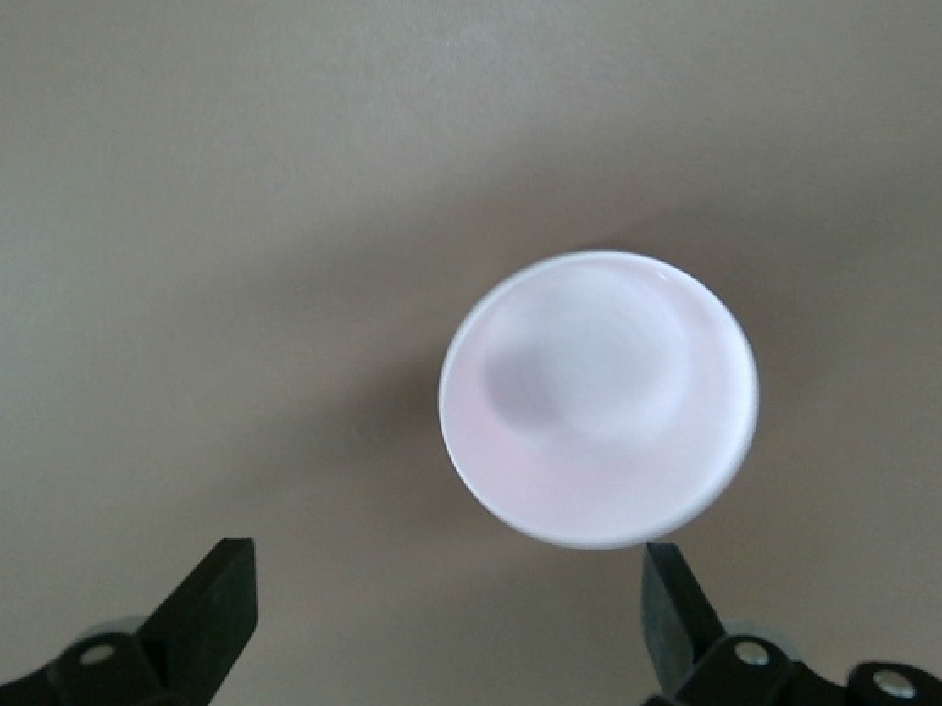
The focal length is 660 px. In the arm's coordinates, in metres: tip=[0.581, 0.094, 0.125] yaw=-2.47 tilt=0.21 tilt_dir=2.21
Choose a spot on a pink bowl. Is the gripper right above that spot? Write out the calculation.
Pink bowl: at (598, 397)
Going straight down, the gripper lands at: (469, 379)
Error right in the picture ~ 0.054 m
Error up in the picture ~ -0.011 m
Picture right, in the arm's axes = (cos(yaw), sin(yaw)) = (cos(-2.47), sin(-2.47)) = (-0.783, -0.622)
Picture up, in the arm's axes = (-sin(yaw), cos(yaw)) = (0.622, -0.783)
Move = error right * picture right + error up * picture up = 0.054 * (-0.783, -0.622) + (-0.011) * (0.622, -0.783) = (-0.049, -0.025) m
New position = tip + move = (0.581, 0.094) + (-0.049, -0.025) = (0.532, 0.069) m
Distance to move = sqrt((-0.049)**2 + (-0.025)**2) = 0.055 m
Lined up (within 0.02 m)? 0.055 >= 0.02, so no
